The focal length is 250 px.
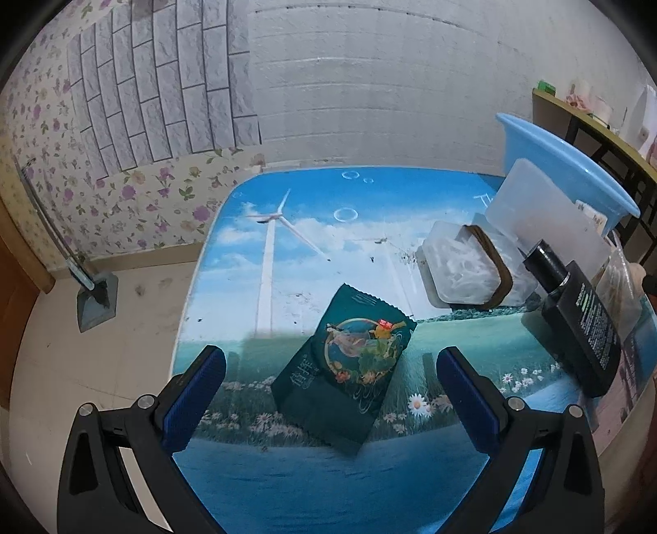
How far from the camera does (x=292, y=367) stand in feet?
0.40

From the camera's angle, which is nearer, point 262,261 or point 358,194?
point 262,261

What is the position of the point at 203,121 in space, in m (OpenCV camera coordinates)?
(-0.347, -0.421, 0.537)

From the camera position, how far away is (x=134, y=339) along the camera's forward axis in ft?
2.25

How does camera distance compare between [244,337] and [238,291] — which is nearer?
[244,337]

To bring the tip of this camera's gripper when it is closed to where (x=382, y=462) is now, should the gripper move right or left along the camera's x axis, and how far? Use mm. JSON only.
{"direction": "right", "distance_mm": 24}

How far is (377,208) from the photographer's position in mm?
220

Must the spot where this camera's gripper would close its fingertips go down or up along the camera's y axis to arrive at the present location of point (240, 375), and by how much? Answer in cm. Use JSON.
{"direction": "down", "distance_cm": 1.9}

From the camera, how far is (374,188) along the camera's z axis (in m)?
0.25

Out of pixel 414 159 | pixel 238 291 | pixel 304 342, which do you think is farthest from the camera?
pixel 414 159

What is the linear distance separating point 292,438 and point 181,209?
87.0 centimetres

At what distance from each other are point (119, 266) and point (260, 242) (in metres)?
1.15

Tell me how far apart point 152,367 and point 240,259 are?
2.467 feet

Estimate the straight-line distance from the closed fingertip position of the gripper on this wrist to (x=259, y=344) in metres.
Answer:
0.04

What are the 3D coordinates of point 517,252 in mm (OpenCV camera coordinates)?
(133, -16, 143)

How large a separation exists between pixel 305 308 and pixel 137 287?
104.1 cm

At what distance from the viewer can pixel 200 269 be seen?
0.571ft

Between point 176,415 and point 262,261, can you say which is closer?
point 176,415

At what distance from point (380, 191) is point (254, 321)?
17.6 centimetres

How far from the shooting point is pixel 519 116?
541 millimetres

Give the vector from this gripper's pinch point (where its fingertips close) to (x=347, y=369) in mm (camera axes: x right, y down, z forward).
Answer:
(8, 11, -15)

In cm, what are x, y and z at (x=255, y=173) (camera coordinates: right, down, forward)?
(-22.0, -30.0, 67.9)

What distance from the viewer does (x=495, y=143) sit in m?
0.64

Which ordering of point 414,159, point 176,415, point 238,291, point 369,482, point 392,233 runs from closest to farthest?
1. point 176,415
2. point 369,482
3. point 238,291
4. point 392,233
5. point 414,159

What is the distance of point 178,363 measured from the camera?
0.404 feet

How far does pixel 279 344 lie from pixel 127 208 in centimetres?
95.6

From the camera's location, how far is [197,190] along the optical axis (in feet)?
2.30
